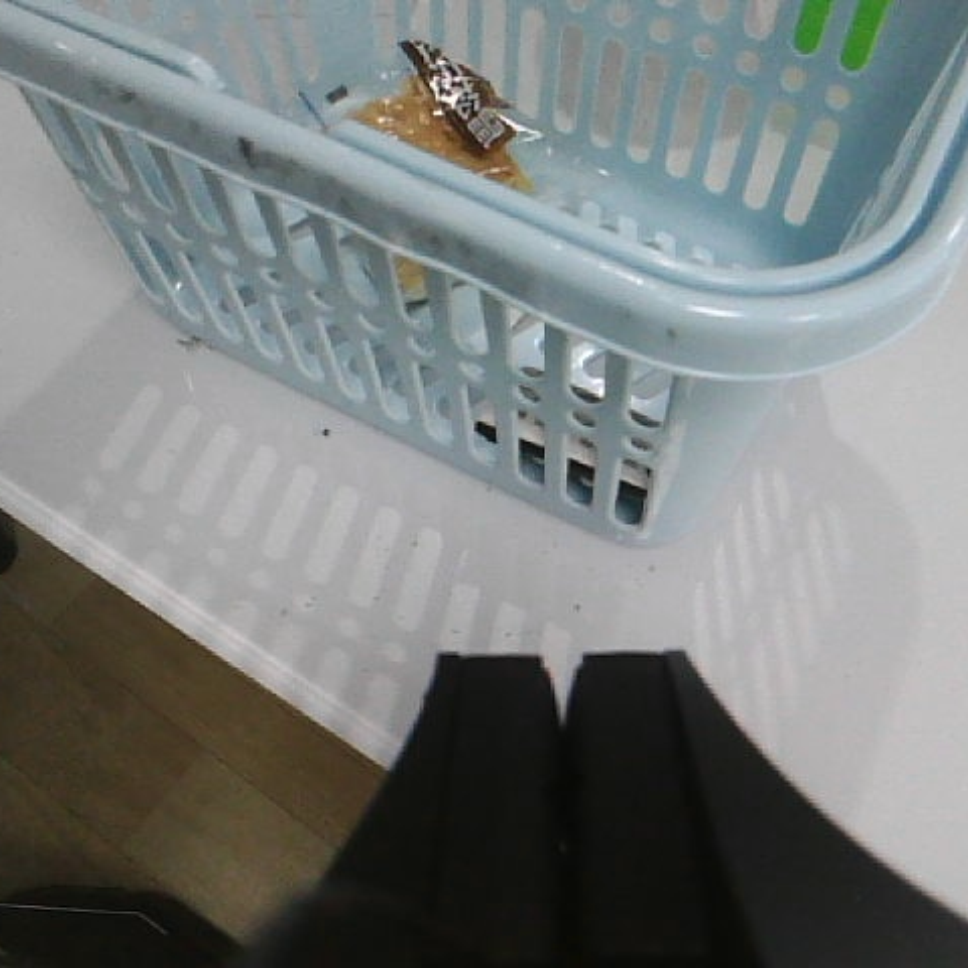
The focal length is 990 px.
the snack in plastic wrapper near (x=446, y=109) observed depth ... 41.2 centimeters
